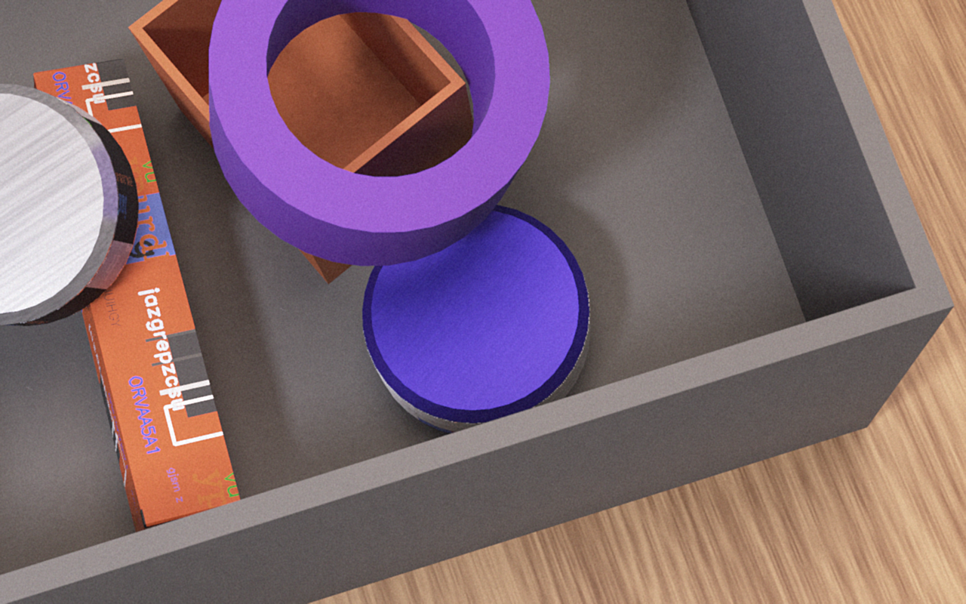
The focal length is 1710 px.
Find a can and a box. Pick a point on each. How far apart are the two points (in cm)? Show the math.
Can: pixel (480, 324), depth ≈ 63.1 cm
Box: pixel (149, 335), depth ≈ 62.7 cm
Difference across the image ≈ 12.2 cm
Depth difference = 63.1 − 62.7 = 0.4 cm
Total distance = √(difference across the image² + depth difference²) = √(12.2² + 0.4²) = 12.2 cm
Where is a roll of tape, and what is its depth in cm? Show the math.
Location: (364, 204)
Edges: (211, 132), (538, 132)
Span in the image = 538 − 211 = 327 px
Actual span ≈ 10.9 cm
Distance from the camera = focal length × actual span / span in the image = 1710 × 10.9 / 327 = 57.0 cm
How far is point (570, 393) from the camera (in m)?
0.657
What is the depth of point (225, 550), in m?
0.504
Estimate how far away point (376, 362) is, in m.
0.633
